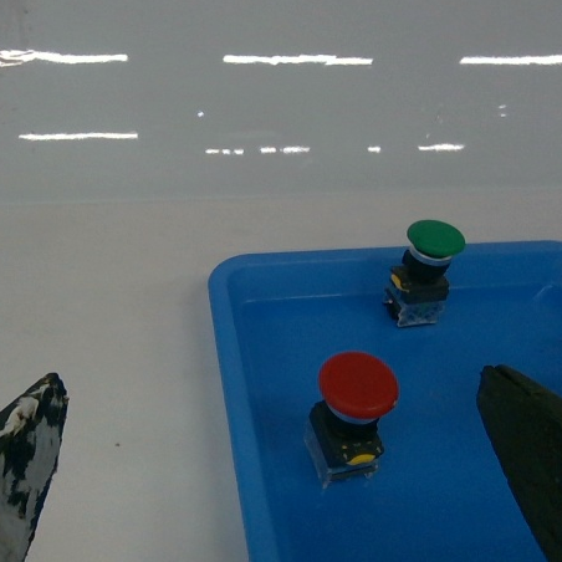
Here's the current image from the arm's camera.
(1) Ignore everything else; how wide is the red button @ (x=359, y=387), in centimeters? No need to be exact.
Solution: 4 cm.
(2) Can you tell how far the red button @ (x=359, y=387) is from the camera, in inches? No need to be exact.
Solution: 9 in.
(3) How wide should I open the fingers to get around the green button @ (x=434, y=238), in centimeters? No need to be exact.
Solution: 4 cm.
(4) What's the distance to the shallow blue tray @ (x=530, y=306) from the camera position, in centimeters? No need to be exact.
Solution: 40 cm.
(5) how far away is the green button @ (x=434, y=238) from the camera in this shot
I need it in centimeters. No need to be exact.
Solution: 34 cm.
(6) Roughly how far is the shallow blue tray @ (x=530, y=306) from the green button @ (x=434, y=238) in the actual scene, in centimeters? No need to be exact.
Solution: 13 cm.
